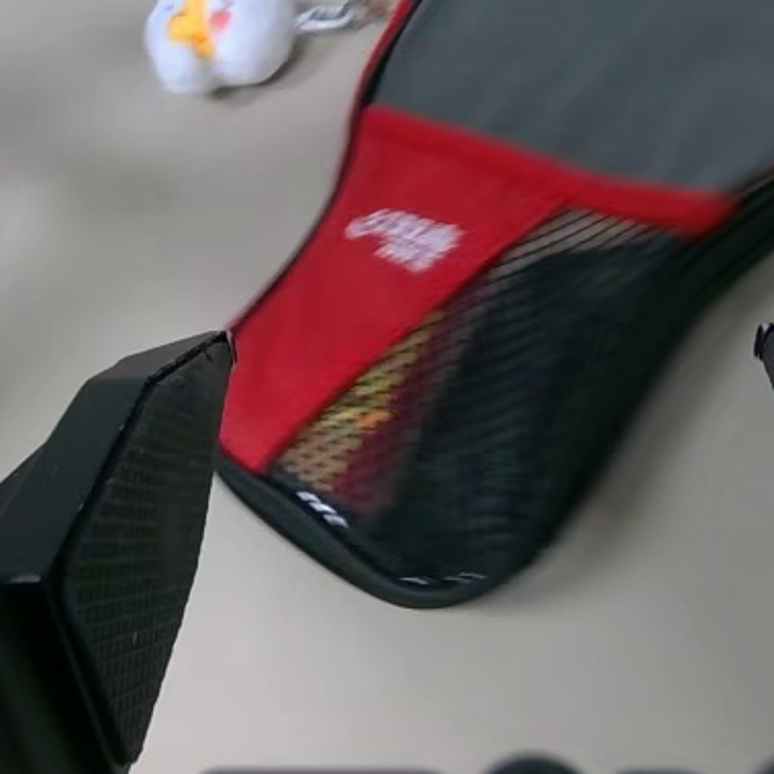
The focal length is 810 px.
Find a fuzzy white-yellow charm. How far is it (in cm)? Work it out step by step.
Location: (221, 29)
Edges: (145, 38), (292, 32)
Span in pixels = √((292 − 145)² + (38 − 32)²) = 147 px
Actual span ≈ 6.2 cm
Distance = focal length × actual span / span in pixels = 810 × 6.2 / 147 = 34.2 cm
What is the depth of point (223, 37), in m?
0.322
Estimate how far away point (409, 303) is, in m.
0.222
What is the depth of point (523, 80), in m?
0.252
